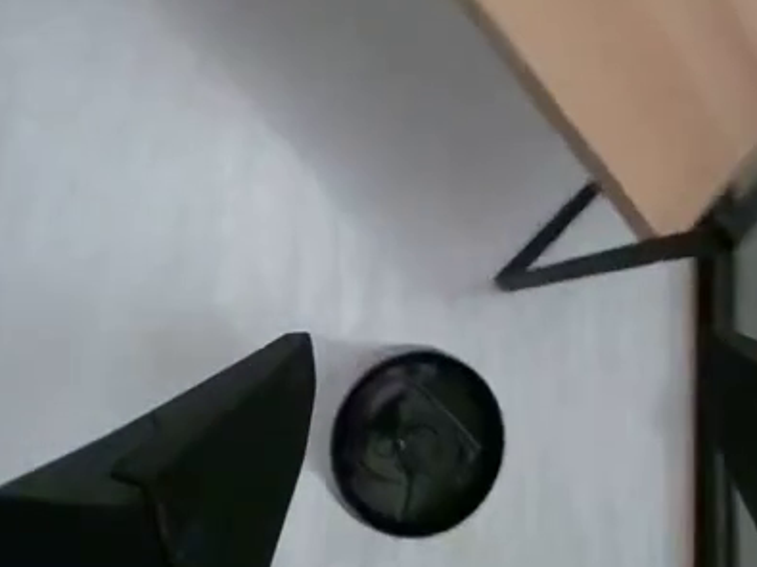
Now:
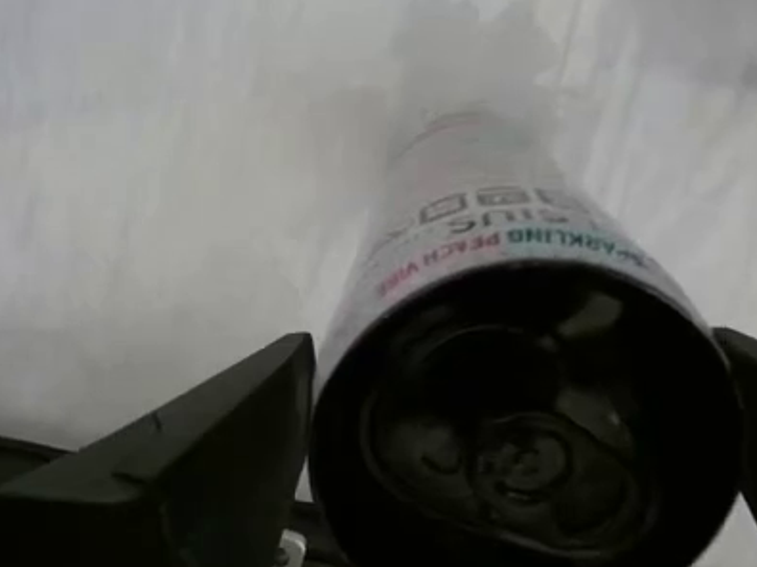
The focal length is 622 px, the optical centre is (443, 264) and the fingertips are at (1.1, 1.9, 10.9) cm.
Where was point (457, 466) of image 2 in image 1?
[392, 453]
